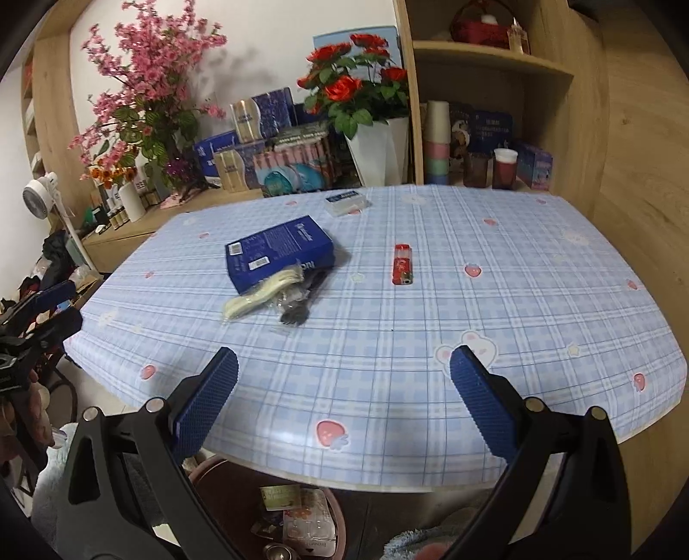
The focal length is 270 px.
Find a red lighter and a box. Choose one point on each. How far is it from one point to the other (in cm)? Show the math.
Red lighter: pixel (403, 251), depth ≈ 38.4 cm
Box: pixel (259, 255), depth ≈ 36.8 cm
Offset in the image plane ≈ 20.9 cm
Depth offset = 38.4 − 36.8 = 1.6 cm
Total distance = √(offset in the image plane² + depth offset²) = √(20.9² + 1.6²) = 21.0 cm
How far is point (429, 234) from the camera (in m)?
0.424
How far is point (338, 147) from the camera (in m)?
0.741
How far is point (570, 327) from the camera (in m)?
0.229
